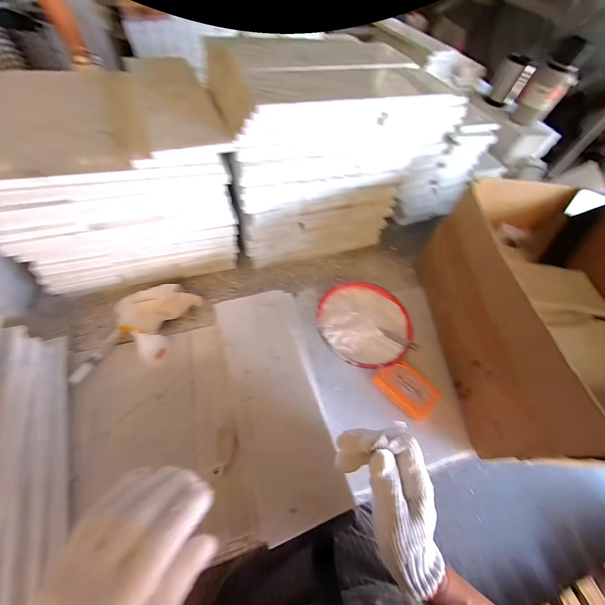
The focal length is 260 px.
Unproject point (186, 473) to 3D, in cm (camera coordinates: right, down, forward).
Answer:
(-10.1, 14.9, 22.8)

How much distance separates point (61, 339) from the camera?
41.4cm

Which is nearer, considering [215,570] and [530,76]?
[215,570]

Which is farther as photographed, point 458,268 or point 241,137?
point 458,268

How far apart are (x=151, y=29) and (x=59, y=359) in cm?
206.0

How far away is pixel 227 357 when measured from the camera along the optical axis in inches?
14.73

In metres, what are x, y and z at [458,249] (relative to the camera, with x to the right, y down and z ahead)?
(0.264, -0.090, 0.444)

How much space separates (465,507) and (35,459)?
132.9 centimetres

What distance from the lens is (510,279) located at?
33.7cm

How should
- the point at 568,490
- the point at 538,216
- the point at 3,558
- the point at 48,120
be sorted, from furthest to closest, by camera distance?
the point at 568,490 → the point at 538,216 → the point at 48,120 → the point at 3,558

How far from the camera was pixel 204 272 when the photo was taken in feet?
1.747

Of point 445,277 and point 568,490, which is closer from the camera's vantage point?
point 445,277

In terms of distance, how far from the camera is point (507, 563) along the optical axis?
0.951 meters

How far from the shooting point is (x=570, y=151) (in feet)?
2.888

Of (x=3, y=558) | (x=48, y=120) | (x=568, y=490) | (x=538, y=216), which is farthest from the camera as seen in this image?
(x=568, y=490)

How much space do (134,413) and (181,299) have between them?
0.195 m

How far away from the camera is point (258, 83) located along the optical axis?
344 mm

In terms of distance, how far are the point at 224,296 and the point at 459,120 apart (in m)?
0.619

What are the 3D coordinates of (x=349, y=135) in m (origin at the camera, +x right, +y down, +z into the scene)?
(0.072, -0.258, 0.403)

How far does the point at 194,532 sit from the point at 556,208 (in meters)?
0.719

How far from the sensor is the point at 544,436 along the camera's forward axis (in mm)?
307

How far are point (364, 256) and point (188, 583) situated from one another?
585 millimetres

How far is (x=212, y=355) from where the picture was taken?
0.449m
